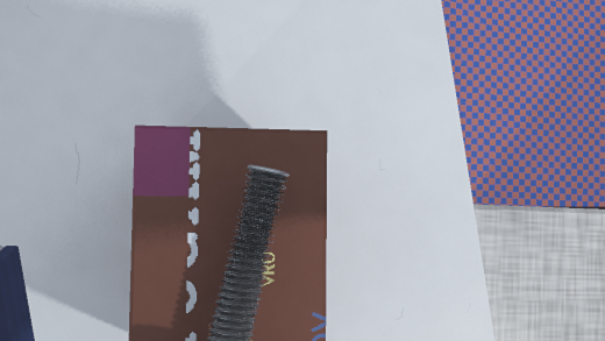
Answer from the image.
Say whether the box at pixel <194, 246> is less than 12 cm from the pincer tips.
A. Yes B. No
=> A. Yes
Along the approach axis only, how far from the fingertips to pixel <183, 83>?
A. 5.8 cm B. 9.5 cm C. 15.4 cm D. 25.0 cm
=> C. 15.4 cm
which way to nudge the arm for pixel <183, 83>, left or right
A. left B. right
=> A. left
